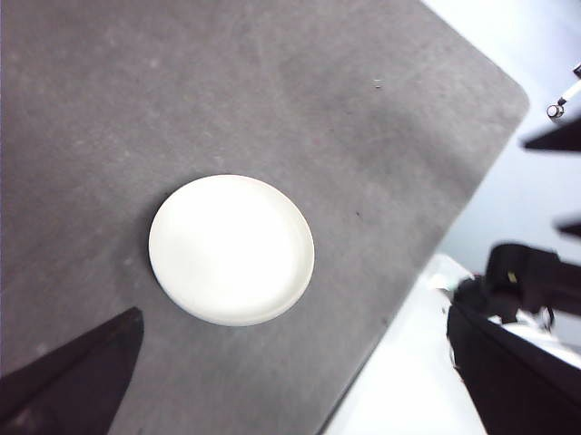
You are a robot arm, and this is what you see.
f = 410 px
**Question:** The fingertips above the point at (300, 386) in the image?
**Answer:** Yes.

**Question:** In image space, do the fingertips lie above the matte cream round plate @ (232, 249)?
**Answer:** No.

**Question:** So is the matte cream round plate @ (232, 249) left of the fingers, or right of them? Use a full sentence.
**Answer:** In this image, the matte cream round plate @ (232, 249) sits on the gripper's left.

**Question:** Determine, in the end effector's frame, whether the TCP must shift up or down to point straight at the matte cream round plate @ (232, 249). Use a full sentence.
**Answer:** In the gripper frame, the vertical direction toward the matte cream round plate @ (232, 249) is down.

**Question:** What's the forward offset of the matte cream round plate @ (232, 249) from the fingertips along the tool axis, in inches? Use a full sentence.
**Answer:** The forward distance from the fingertips along the gripper's pointing direction to the matte cream round plate @ (232, 249) is 15 inches.

